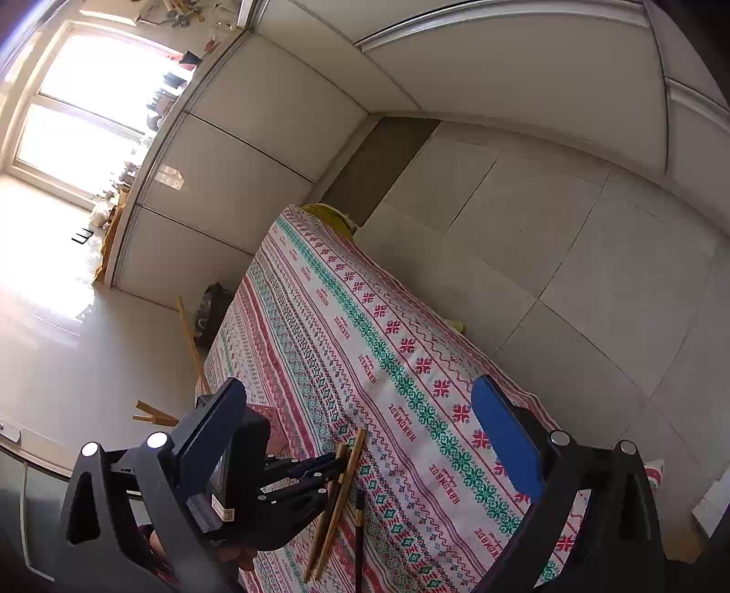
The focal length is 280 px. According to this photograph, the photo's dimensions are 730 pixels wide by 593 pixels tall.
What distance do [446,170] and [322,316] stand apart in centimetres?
60.5

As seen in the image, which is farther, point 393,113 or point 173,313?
point 173,313

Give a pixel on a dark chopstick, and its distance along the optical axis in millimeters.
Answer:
(359, 538), 214 millimeters

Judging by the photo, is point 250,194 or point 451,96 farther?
point 250,194

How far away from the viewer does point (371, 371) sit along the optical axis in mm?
279

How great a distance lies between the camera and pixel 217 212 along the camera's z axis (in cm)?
98.7

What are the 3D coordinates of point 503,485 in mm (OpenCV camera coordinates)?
(104, 133, 153)

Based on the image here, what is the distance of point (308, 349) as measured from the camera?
38.0 centimetres

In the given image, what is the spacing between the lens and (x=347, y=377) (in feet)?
0.997

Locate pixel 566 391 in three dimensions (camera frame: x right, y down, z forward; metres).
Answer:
(0.359, 0.154, 0.373)

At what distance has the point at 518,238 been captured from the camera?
0.521 metres

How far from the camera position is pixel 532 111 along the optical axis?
405 mm

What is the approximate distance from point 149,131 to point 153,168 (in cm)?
68.0

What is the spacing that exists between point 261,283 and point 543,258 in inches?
22.78

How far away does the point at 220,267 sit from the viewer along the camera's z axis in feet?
3.675

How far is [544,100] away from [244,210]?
107.6 centimetres

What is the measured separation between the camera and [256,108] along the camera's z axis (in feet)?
2.694

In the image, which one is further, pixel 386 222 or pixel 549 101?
pixel 386 222
